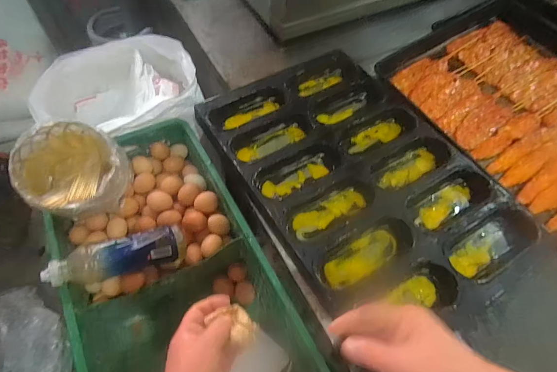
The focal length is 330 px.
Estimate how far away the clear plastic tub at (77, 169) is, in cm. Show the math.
Opposite edges: (8, 170), (132, 170)
True span ≈ 23.5 cm
Apparent span = 132 - 8 = 124 px
Depth = focal length · true span / apparent span = 330 · 23.5 / 124 = 62.5 cm
